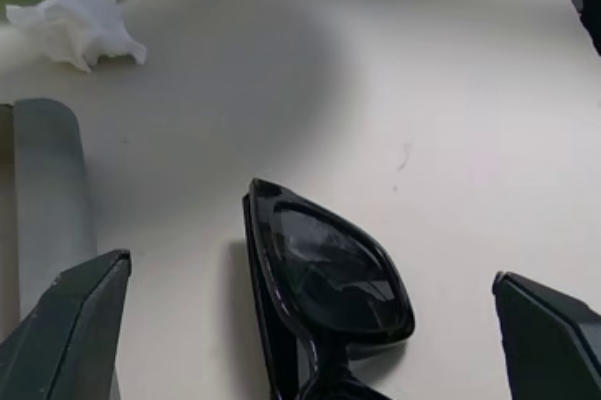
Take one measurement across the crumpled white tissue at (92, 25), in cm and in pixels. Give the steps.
Real size ≈ 4.0 cm
Opposite edges: (40, 50), (121, 12)
Size in the image = sqrt((121 - 40)^2 + (50 - 12)^2) = 89 px
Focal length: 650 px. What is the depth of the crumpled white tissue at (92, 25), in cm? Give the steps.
Depth = focal length * real size / size in the image = 650 * 4.0 / 89 = 29.2 cm
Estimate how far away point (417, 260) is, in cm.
22.6
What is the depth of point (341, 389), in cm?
16.8
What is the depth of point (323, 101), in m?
0.29
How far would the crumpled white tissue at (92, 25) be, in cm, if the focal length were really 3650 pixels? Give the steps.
Depth = focal length * real size / size in the image = 3650 * 4.0 / 89 = 164.0 cm
